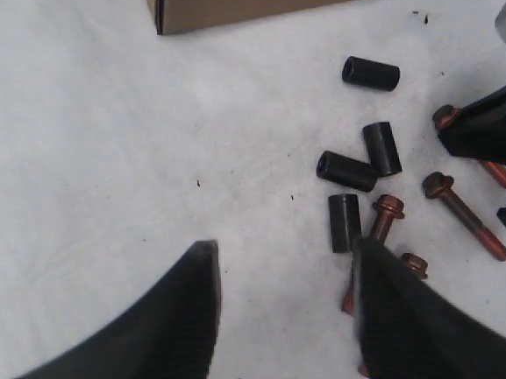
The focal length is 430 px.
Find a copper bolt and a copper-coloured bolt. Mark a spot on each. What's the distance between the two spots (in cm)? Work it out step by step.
Copper bolt: pixel (412, 258), depth ≈ 26.0 cm
Copper-coloured bolt: pixel (437, 185), depth ≈ 27.8 cm
Difference in the image plane ≈ 4.7 cm
Depth difference = 27.8 - 26.0 = 1.8 cm
Distance = √(difference in the image plane² + depth difference²) = √(4.7² + 1.8²) = 5.0 cm
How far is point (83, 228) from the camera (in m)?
0.220
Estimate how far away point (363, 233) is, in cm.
26.7
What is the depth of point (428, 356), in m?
0.066
